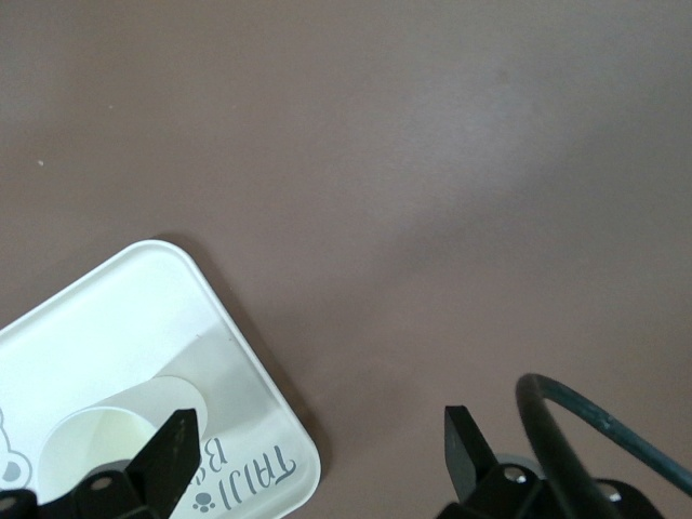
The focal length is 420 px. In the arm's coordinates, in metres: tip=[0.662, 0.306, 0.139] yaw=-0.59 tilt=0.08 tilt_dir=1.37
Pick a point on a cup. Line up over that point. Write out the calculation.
Cup: at (100, 437)
Spot straight below the gripper: (338, 335)
Gap right in the picture ≈ -0.176 m
Gap up in the picture ≈ -0.072 m
Picture right, in the arm's axes = (cos(yaw), sin(yaw)) = (cos(-0.59), sin(-0.59)) = (0.831, -0.556)
Picture up, in the arm's axes = (-sin(yaw), cos(yaw)) = (0.556, 0.831)
Move = gap right * picture right + gap up * picture up = -0.176 * (0.831, -0.556) + (-0.072) * (0.556, 0.831) = (-0.186, 0.038) m
Goal = tip + move = (0.662, 0.306) + (-0.186, 0.038) = (0.476, 0.344) m
Distance to move = sqrt((-0.186)^2 + 0.038^2) = 0.190 m
Lined up to begin with (within 0.02 m)? 0.190 >= 0.02, so no
